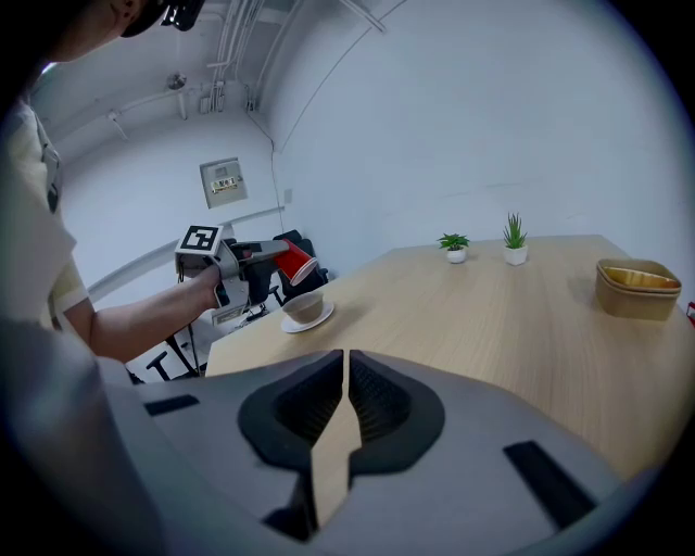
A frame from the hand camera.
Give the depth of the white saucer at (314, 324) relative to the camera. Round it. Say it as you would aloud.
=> Thirty-eight centimetres.
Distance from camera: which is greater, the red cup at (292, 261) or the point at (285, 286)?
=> The point at (285, 286).
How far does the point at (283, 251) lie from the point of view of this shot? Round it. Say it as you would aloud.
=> Thirty centimetres.
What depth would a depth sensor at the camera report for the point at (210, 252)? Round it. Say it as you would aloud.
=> Twenty centimetres.
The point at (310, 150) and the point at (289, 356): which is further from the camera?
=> The point at (310, 150).
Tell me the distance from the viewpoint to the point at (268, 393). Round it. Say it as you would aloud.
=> Five centimetres.
